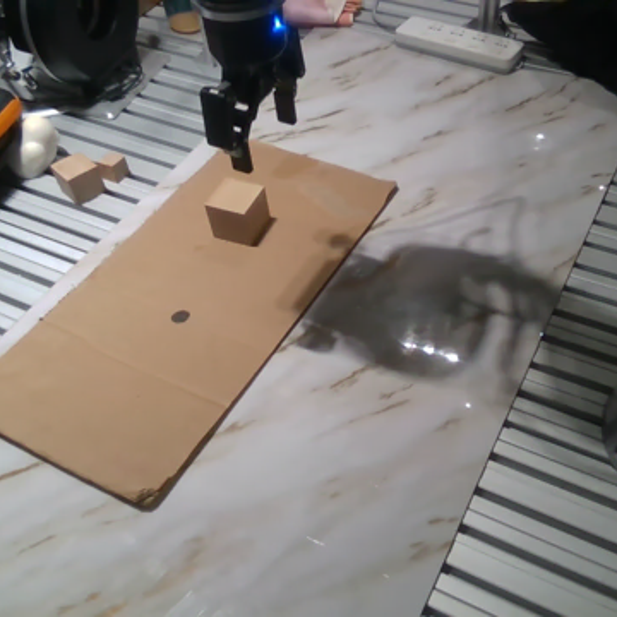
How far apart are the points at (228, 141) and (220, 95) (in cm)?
4.6
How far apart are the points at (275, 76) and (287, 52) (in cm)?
4.6
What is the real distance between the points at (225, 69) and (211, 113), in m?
0.043
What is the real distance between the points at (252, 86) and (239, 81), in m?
0.020
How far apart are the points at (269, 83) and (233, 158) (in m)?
0.083
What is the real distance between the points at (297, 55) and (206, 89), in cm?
13.1
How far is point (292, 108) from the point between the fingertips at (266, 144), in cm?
4.9
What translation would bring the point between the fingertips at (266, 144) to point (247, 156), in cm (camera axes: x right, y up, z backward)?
-1.3, -2.2, 4.6
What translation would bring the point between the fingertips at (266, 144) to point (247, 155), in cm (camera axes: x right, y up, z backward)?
-1.3, -2.0, 4.7
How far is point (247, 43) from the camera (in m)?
0.711
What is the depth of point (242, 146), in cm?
78.2
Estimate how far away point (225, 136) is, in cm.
74.7
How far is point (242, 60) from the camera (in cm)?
72.4
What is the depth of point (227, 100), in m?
0.726
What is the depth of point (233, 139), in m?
0.757
